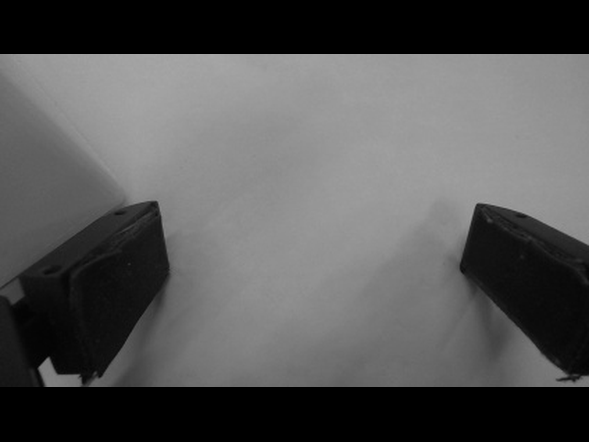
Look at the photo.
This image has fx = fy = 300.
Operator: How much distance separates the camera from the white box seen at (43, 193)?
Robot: 7.9 cm
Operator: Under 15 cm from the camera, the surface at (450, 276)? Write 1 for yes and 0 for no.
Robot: 1
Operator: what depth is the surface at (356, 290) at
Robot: 9.3 cm
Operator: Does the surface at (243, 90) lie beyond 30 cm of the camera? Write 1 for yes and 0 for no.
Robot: 0
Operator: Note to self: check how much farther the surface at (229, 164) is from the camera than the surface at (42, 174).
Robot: 3.4 cm
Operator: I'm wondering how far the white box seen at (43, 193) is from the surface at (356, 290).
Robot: 9.1 cm
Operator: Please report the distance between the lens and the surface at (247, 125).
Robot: 11.7 cm
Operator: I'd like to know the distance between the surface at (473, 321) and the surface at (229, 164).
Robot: 9.5 cm
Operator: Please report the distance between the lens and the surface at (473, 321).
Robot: 9.1 cm
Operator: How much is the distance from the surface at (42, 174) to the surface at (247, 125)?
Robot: 6.7 cm
